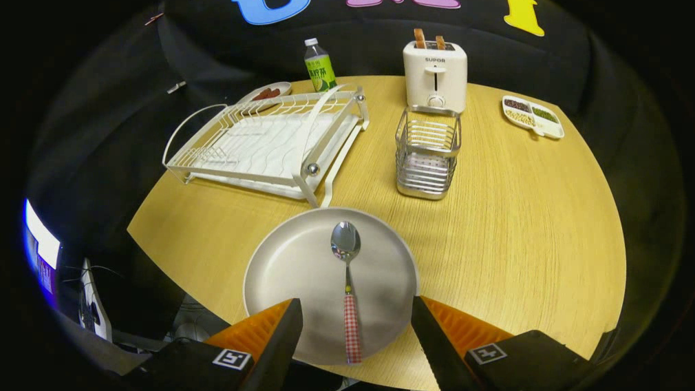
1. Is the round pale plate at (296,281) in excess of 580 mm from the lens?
no
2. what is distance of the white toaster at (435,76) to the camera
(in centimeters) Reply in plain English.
The distance between the lens and the white toaster at (435,76) is 32.4 cm.
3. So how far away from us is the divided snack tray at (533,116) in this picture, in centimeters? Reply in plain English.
The divided snack tray at (533,116) appears at a camera distance of 32.7 cm.
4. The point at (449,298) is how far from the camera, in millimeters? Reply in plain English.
Looking through the camera, the point at (449,298) is about 185 mm away.
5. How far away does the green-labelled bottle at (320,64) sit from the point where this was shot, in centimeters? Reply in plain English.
The green-labelled bottle at (320,64) lies at roughly 44.7 cm from the camera.
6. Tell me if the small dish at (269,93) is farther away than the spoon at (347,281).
yes
